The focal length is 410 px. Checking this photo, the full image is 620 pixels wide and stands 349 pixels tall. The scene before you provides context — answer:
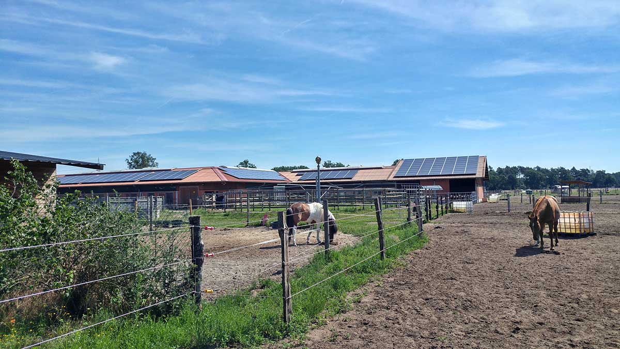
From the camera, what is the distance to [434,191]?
3472 cm

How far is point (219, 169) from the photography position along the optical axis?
1698 inches

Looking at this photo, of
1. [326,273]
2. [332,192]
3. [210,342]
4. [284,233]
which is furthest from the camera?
[332,192]

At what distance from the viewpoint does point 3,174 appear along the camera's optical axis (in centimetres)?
924

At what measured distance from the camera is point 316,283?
6.97m

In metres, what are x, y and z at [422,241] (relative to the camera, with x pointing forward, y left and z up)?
(12.39, -3.37, -2.00)

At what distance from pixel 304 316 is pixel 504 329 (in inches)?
101

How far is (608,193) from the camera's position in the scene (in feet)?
215

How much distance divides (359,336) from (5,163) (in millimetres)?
8792

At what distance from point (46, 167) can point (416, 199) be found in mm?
16428

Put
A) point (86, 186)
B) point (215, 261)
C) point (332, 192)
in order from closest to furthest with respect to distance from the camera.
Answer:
1. point (215, 261)
2. point (332, 192)
3. point (86, 186)

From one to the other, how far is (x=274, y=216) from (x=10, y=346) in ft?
59.6

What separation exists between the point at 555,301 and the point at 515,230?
31.5ft

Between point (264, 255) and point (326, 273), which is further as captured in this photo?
point (264, 255)

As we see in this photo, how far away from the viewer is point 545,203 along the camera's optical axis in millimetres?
11922

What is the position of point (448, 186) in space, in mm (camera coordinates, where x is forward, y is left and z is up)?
(39344, -13142, -1130)

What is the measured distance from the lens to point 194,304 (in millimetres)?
5395

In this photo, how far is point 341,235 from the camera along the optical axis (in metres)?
14.4

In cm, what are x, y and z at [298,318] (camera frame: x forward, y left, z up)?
(548, 15, -191)

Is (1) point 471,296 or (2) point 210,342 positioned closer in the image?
(2) point 210,342

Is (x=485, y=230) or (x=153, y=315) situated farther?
(x=485, y=230)

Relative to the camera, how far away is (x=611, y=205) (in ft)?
96.9

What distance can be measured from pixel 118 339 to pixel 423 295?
4.61 meters
